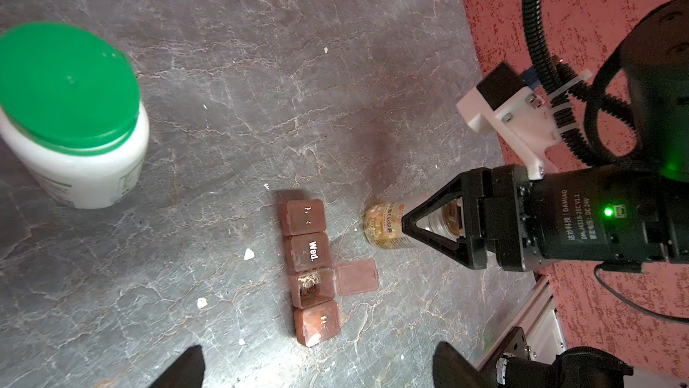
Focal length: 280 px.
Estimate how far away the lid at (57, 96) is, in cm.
9.3
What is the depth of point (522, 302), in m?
0.527
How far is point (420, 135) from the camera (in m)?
0.417
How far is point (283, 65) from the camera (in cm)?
28.6
